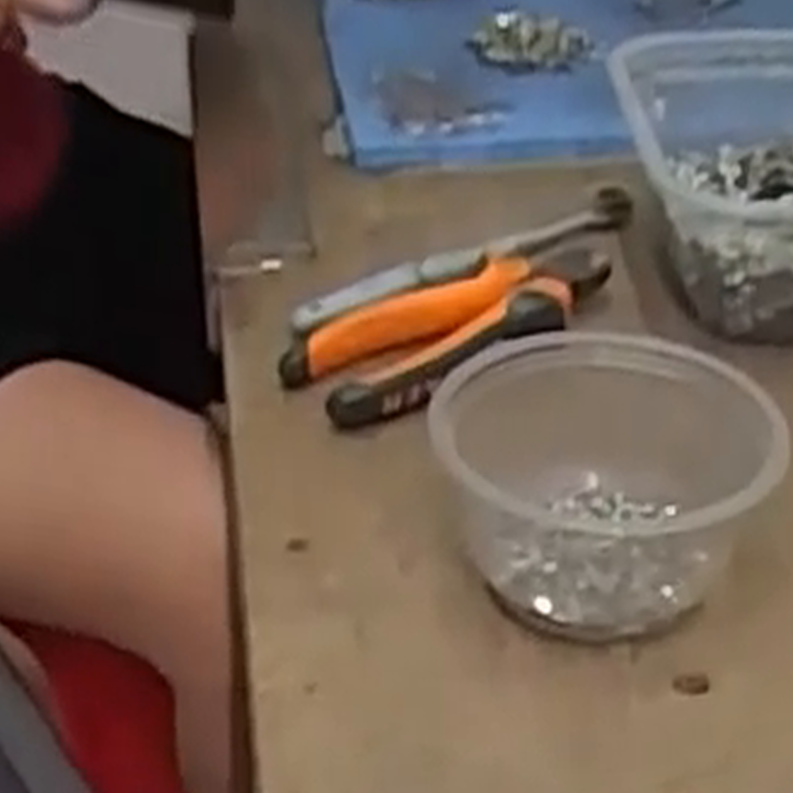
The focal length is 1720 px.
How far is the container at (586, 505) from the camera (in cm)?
58.6
